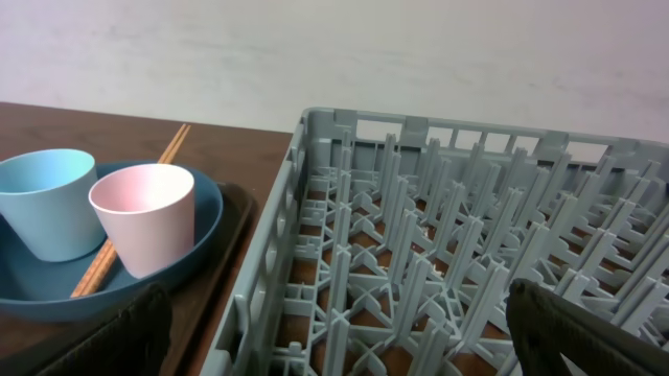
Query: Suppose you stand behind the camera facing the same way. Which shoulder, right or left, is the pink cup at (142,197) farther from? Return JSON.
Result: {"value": "right"}
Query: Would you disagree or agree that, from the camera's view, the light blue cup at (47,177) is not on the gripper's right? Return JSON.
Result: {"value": "agree"}
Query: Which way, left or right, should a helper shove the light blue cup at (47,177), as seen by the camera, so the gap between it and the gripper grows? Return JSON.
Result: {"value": "left"}
